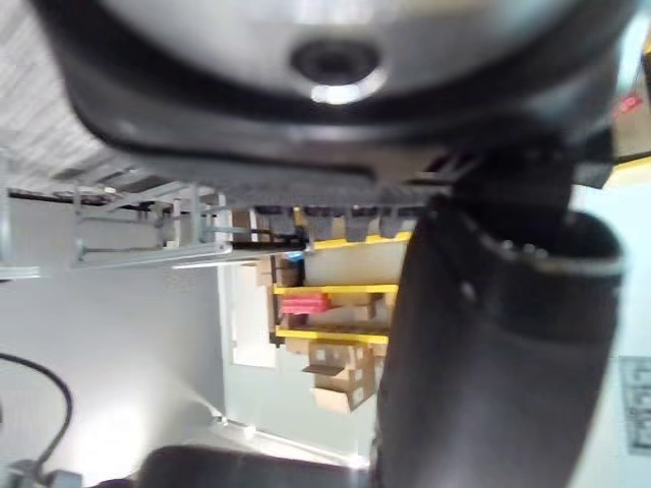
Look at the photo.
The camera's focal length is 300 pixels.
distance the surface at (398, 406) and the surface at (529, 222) The surface at (529, 222) lies at a distance from the surface at (398, 406) of about 4.3 cm.
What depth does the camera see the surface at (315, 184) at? The range from the camera to the surface at (315, 184) is 6.2 cm.
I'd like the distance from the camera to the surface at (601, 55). Relative to the camera, the surface at (601, 55) sits at a depth of 3.9 cm.
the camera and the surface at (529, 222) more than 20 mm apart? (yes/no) Yes.
